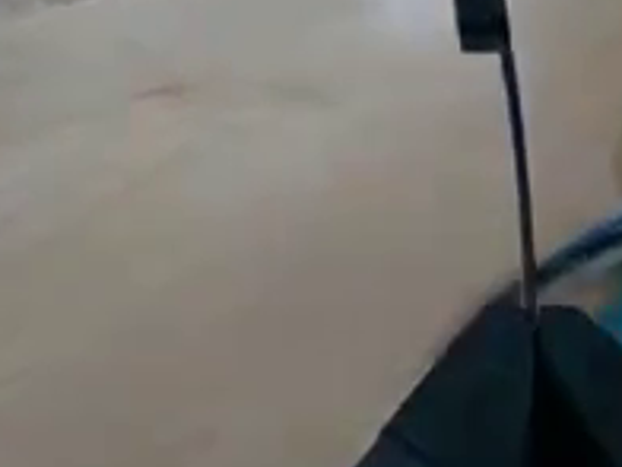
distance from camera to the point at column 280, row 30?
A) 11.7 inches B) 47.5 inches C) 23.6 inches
A) 11.7 inches
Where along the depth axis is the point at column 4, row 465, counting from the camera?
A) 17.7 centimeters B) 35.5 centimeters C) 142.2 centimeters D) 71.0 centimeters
A) 17.7 centimeters
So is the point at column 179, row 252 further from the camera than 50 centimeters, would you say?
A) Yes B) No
B) No
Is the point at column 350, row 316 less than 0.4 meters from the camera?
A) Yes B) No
A) Yes
